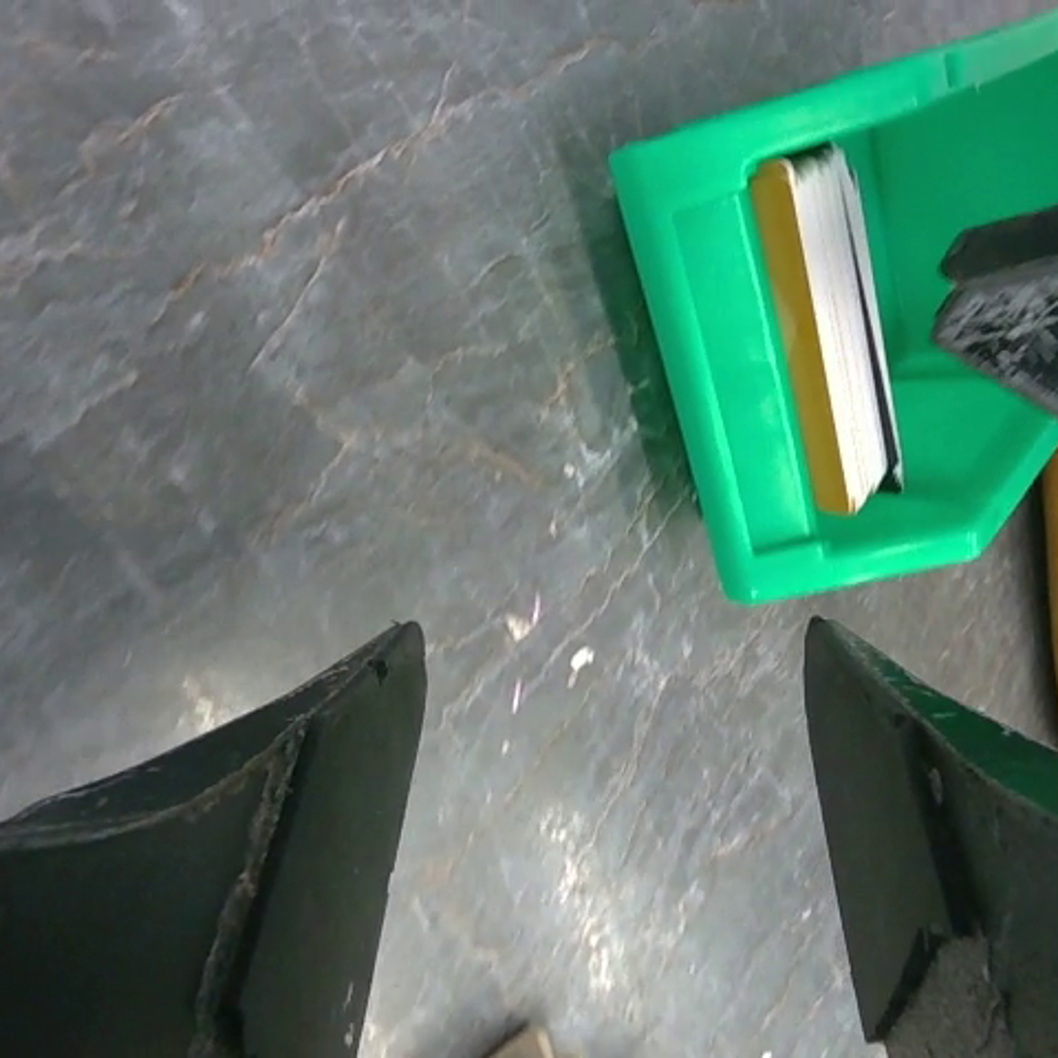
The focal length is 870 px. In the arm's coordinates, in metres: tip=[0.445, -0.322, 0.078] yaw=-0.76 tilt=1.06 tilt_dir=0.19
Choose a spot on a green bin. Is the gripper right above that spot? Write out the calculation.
Green bin: at (979, 131)
Where the gripper would land: (410, 605)
Error right in the image ≈ 0.210 m
Error up in the image ≈ 0.151 m
Image right, in the arm's axes = (cos(yaw), sin(yaw)) = (cos(-0.76), sin(-0.76)) = (0.725, -0.689)
Image up, in the arm's axes = (-sin(yaw), cos(yaw)) = (0.689, 0.725)
Move = error right * image right + error up * image up = 0.210 * (0.725, -0.689) + 0.151 * (0.689, 0.725) = (0.256, -0.035) m
Target = tip + move = (0.445, -0.322) + (0.256, -0.035) = (0.701, -0.357) m
Length of the move = sqrt(0.256^2 + (-0.035)^2) = 0.258 m
Lined up (within 0.02 m)? 0.258 >= 0.02, so no
